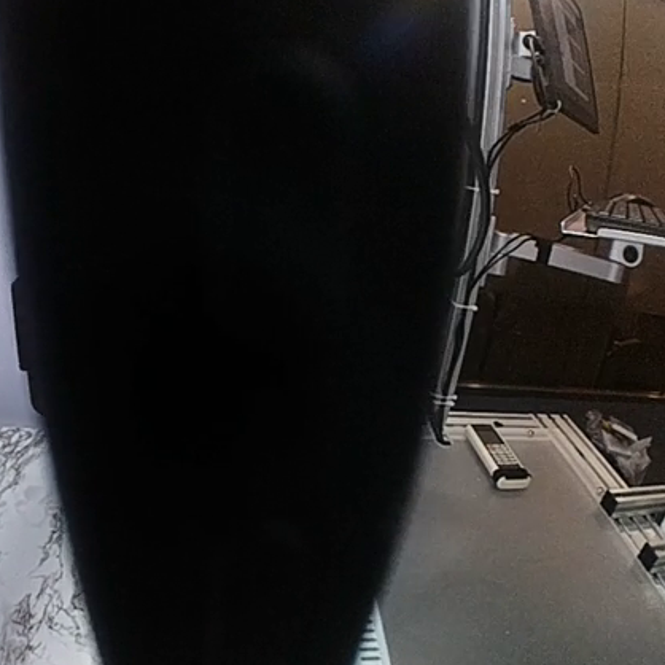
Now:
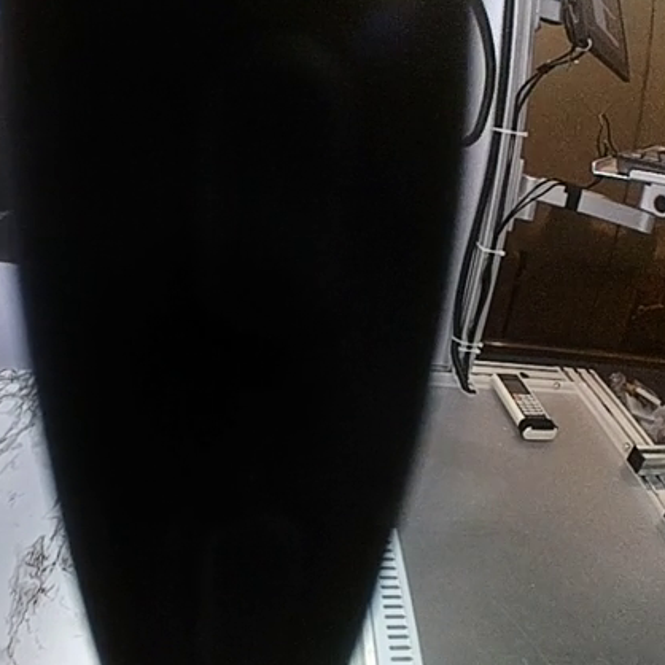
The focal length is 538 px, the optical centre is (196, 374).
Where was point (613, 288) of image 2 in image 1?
[588, 326]
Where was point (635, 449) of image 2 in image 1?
[608, 493]
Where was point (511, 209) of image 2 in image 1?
[483, 264]
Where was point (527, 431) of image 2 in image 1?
[501, 481]
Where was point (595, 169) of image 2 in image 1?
[564, 228]
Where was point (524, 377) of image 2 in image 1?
[497, 427]
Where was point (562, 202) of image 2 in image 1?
[533, 257]
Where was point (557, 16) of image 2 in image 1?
[528, 75]
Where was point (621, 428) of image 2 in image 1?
[594, 472]
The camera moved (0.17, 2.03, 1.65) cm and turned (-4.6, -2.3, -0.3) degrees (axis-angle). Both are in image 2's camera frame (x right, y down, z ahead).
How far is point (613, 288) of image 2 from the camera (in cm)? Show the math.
Same point in image 1: (588, 326)
Lens distortion: too large to triangulate
Depth by eye ≈ 225.3 cm
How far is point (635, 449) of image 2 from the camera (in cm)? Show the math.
Same point in image 1: (608, 493)
Lens distortion: too large to triangulate
Depth by eye ≈ 54.3 cm
